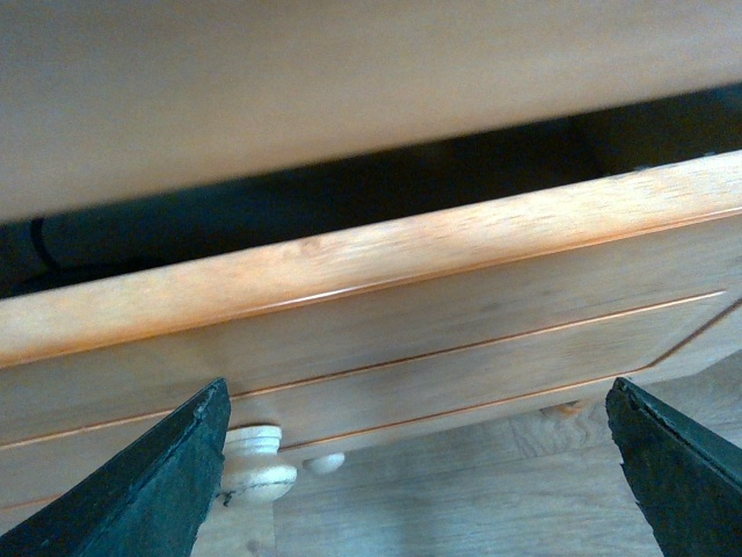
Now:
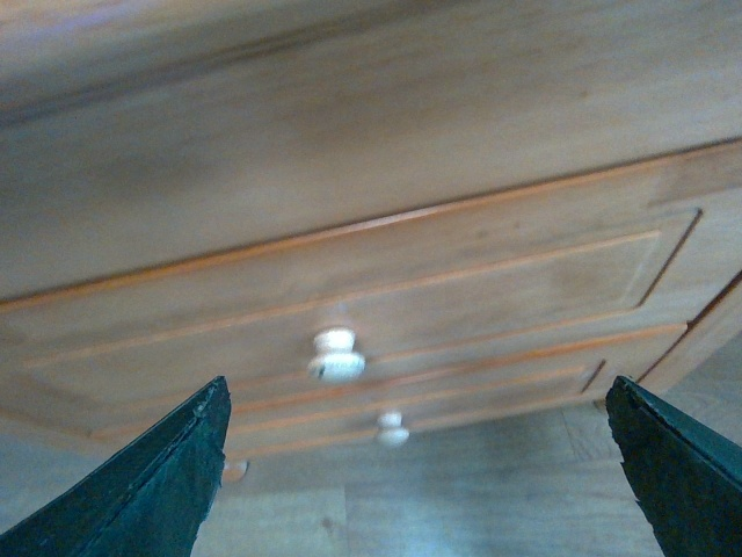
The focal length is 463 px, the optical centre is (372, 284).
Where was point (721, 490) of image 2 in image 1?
on the gripper
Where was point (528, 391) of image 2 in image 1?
hidden
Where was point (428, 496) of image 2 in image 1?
[367, 506]
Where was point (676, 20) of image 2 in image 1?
out of view
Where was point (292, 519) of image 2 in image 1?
[213, 544]
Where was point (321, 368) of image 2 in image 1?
hidden
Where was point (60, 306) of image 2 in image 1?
out of view
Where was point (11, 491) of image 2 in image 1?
out of view
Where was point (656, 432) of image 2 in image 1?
on the gripper
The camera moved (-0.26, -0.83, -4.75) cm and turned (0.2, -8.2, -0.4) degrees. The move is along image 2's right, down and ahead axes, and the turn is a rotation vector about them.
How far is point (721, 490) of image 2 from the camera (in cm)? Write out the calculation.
Same point in image 1: it moves with the camera, so can't triangulate
Depth by eye ≈ 6.9 cm
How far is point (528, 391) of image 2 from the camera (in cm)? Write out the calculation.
Same point in image 1: hidden, so can't triangulate
Depth by eye ≈ 32.2 cm
